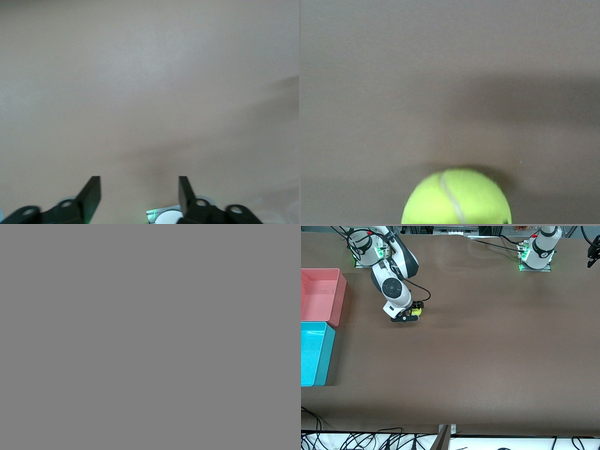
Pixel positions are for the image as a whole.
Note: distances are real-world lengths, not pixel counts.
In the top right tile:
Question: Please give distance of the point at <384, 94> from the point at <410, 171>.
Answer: 4.8 cm

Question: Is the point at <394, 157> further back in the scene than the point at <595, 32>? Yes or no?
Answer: yes

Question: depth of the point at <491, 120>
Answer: 19.2 cm

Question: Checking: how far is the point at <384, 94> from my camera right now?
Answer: 19.4 cm

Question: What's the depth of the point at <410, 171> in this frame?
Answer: 20.6 cm

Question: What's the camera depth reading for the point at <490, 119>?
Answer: 19.2 cm

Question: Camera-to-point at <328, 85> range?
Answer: 19.6 cm

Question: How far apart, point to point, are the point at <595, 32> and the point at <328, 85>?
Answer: 14.4 cm

